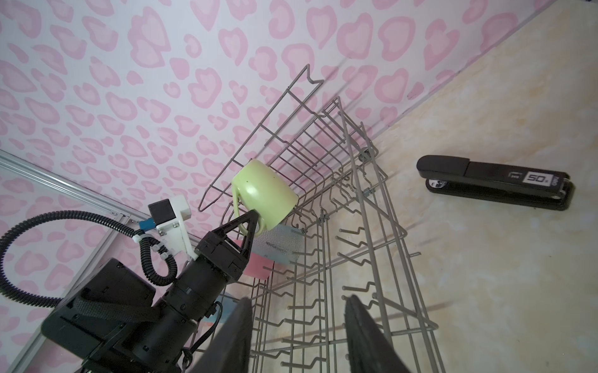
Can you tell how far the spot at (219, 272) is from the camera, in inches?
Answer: ~10.8 in.
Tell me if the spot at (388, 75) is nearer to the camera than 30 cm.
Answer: No.
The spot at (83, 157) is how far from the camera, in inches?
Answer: ~25.6 in.
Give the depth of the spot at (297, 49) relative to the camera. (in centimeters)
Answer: ~44.1 cm.
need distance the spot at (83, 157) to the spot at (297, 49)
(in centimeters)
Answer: ~72.5 cm.
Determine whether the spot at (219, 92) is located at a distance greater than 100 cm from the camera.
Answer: No.
